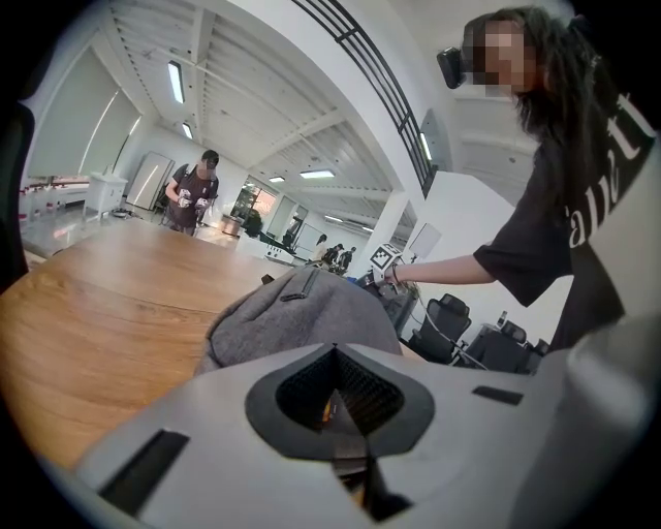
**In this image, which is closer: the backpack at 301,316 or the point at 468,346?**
The backpack at 301,316.

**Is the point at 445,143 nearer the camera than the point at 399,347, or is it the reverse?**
The point at 399,347.

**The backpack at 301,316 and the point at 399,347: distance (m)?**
0.19 m.

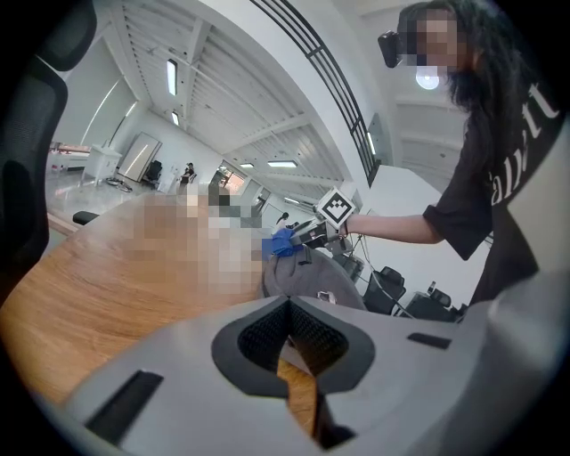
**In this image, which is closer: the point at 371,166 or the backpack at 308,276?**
The backpack at 308,276.

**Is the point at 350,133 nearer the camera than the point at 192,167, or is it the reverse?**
The point at 350,133.

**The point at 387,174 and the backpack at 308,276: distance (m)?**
3.93 m.

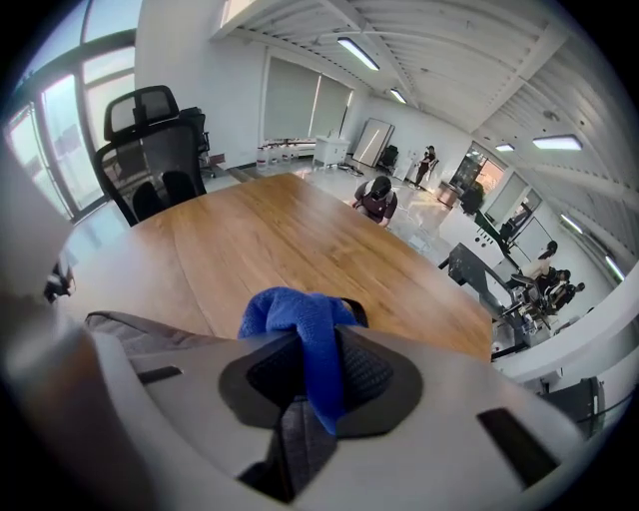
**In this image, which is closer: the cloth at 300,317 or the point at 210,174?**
The cloth at 300,317.

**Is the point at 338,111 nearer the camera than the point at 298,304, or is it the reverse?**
The point at 298,304.

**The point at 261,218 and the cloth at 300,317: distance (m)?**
0.37 m.

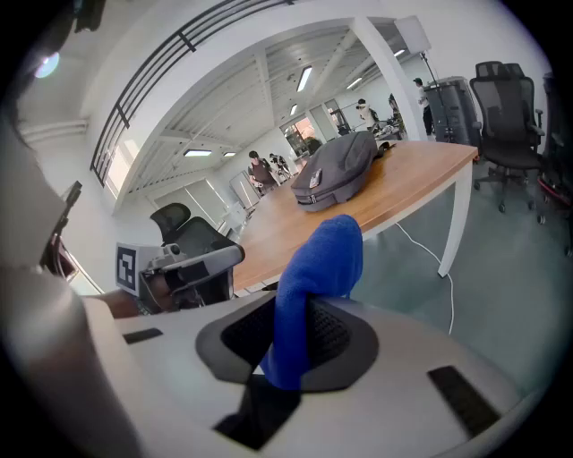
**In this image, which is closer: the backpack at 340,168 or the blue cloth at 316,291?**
The blue cloth.

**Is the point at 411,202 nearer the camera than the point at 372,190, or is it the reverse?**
The point at 411,202.

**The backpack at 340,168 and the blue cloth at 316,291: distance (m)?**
0.40 m.

